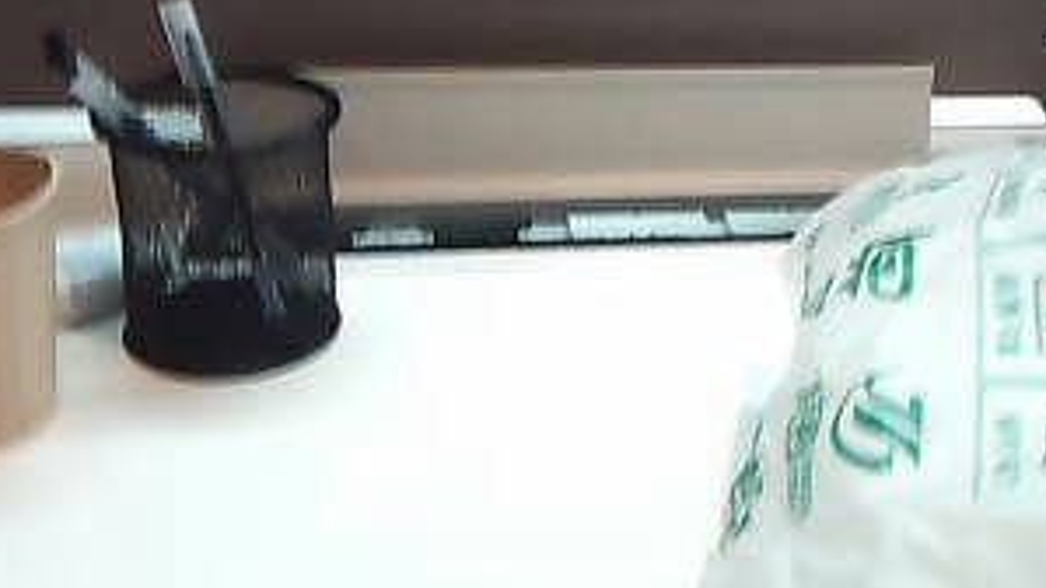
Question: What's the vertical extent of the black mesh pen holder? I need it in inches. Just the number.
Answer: 3.6

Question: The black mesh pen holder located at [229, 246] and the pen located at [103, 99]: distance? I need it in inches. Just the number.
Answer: 2.8

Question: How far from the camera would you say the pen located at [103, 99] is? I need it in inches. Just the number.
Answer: 23.2

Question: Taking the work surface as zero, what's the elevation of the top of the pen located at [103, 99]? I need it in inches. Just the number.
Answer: 4.8

